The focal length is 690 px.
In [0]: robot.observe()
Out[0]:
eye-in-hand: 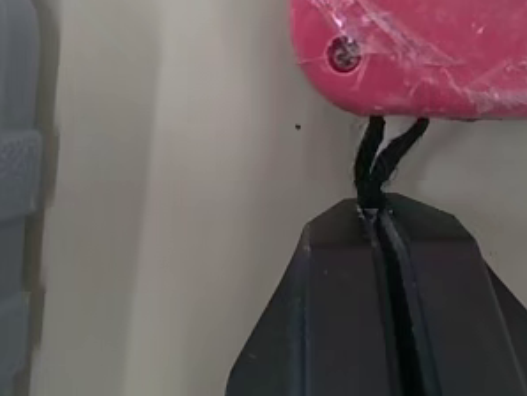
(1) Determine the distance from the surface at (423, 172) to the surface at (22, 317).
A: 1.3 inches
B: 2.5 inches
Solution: B
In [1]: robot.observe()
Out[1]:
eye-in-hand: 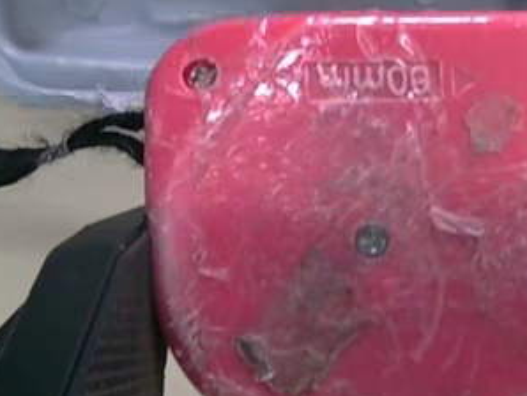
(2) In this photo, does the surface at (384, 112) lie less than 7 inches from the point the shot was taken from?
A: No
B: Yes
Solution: B
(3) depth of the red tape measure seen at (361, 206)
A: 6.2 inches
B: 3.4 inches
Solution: B
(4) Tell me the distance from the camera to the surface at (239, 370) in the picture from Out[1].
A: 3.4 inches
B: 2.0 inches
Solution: A
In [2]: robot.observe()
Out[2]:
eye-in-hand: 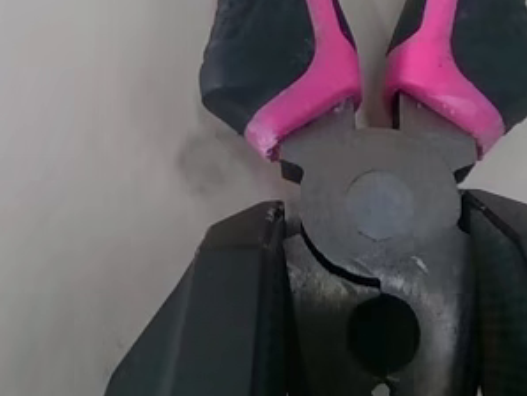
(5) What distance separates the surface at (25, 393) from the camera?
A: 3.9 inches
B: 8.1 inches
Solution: A
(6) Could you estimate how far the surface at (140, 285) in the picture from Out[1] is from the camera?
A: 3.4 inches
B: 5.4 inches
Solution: A
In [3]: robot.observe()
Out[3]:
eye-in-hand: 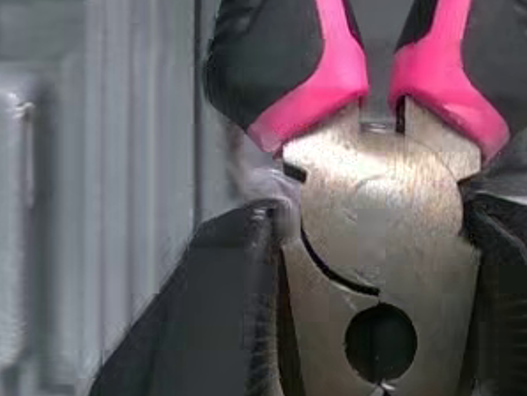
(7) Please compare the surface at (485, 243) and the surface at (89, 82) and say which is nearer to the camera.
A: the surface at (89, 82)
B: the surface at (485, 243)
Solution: B
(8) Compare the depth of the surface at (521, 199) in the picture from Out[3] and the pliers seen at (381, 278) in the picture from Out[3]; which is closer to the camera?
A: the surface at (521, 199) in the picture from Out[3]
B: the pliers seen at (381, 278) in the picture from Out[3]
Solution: B
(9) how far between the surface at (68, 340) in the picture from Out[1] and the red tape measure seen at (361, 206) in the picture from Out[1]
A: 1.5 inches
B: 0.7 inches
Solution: A
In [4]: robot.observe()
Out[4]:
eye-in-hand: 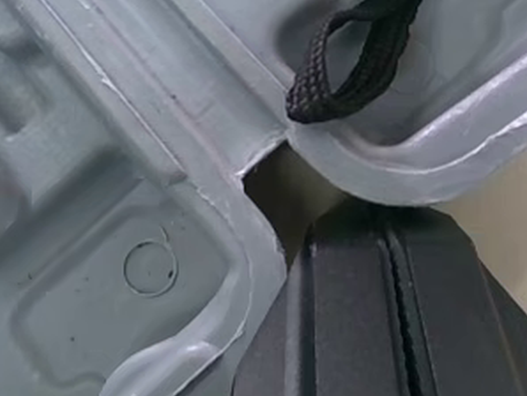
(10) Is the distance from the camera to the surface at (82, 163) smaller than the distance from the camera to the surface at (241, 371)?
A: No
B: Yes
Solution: A
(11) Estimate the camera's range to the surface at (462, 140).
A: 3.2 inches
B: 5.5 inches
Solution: A
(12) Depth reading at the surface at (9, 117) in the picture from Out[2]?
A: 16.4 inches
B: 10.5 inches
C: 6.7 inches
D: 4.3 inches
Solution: D
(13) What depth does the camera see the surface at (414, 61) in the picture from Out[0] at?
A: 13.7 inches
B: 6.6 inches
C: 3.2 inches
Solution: C
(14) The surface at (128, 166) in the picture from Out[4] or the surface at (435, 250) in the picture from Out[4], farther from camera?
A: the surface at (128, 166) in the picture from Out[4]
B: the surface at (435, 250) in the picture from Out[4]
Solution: A
